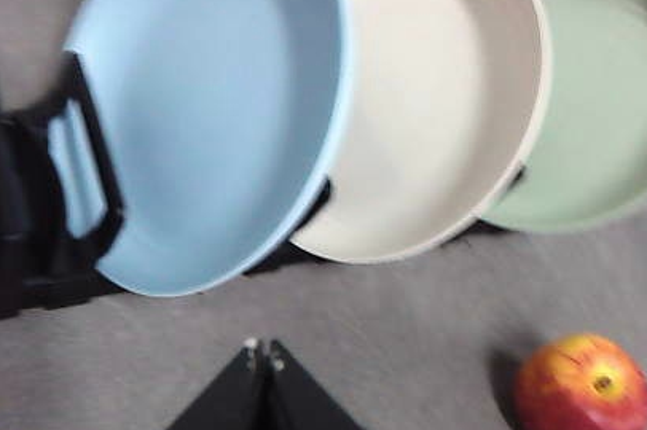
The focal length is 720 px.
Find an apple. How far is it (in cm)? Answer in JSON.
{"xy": [582, 394], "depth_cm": 41.7}
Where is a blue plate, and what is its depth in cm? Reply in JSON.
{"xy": [211, 42], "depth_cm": 38.6}
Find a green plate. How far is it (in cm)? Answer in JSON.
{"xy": [636, 50], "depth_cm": 49.9}
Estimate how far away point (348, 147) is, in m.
0.443
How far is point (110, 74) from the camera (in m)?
0.421
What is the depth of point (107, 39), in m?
0.420
